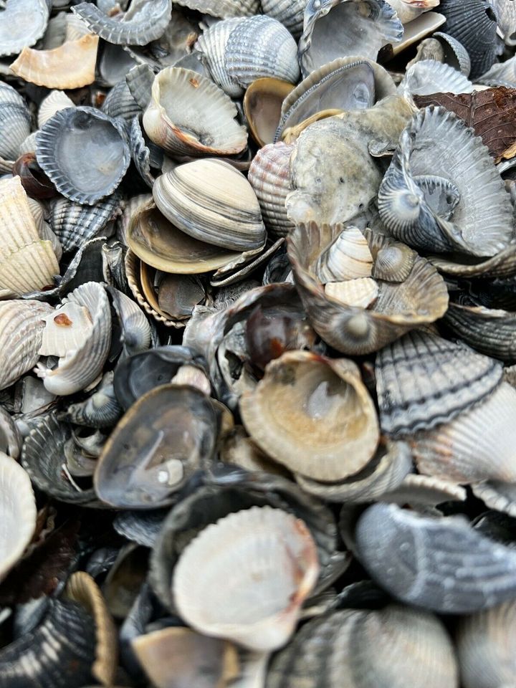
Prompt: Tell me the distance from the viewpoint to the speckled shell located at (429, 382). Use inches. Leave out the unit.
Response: 6.7

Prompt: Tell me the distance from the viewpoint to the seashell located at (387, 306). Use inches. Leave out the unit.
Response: 7.2

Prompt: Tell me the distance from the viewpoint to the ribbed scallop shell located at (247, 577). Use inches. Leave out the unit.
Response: 6.0

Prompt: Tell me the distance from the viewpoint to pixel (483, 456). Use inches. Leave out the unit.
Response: 6.5

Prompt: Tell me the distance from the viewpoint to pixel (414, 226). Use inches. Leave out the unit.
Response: 7.2

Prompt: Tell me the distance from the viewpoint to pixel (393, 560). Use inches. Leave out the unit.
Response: 6.0

